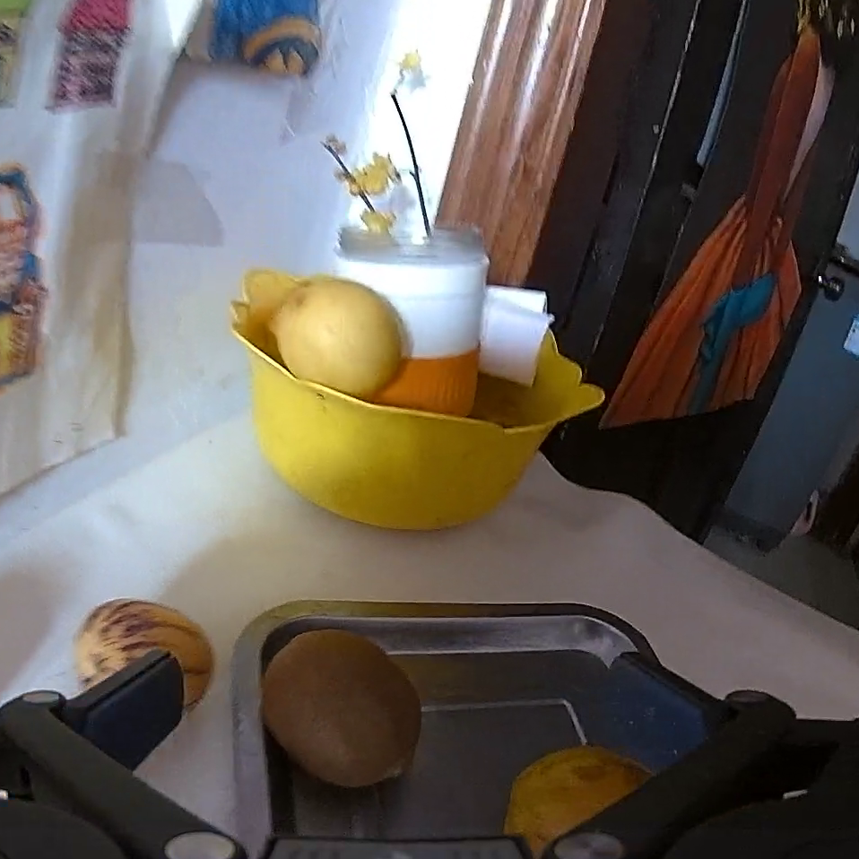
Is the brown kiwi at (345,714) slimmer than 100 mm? yes
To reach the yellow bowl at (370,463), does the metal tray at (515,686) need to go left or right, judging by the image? left
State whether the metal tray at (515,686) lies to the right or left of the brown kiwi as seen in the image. right
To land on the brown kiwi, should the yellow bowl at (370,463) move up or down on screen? down
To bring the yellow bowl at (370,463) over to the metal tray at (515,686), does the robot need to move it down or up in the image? down
